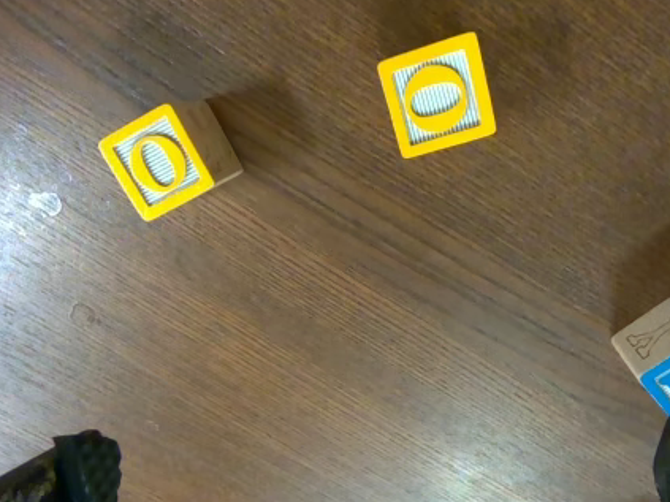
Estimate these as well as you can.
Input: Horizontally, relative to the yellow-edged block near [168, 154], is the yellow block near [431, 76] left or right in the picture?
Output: right
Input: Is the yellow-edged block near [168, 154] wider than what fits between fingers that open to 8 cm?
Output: no
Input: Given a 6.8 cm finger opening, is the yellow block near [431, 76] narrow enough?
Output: yes
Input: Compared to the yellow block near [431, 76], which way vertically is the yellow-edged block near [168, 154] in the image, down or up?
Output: down
